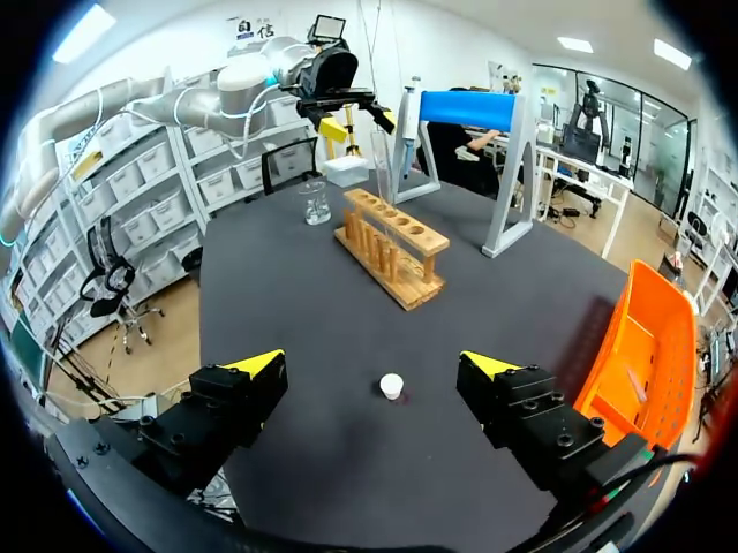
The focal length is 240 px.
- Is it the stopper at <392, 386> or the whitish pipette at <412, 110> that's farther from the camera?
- The whitish pipette
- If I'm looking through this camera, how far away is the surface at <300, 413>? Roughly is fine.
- Approximately 0.22 metres
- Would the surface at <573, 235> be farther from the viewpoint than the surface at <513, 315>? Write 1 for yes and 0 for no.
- 1
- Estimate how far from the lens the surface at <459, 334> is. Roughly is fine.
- Approximately 0.28 metres
